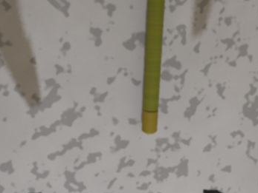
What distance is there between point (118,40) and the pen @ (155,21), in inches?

0.8 in

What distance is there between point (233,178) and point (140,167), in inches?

2.4 in

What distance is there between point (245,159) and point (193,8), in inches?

3.9 in

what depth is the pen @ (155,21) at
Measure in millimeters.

140 mm

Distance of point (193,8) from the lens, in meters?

0.152 m

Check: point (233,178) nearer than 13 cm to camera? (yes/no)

No

